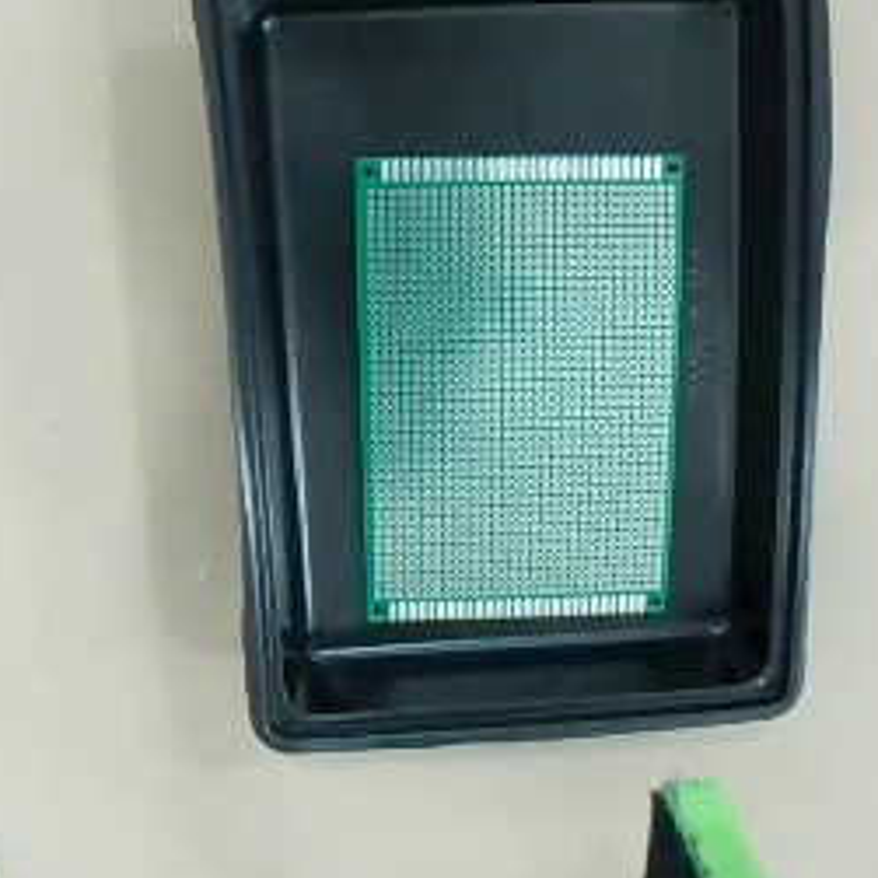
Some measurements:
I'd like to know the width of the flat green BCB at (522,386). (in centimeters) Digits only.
8.1

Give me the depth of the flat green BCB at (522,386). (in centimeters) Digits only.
30.9

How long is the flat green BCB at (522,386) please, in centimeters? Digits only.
11.9

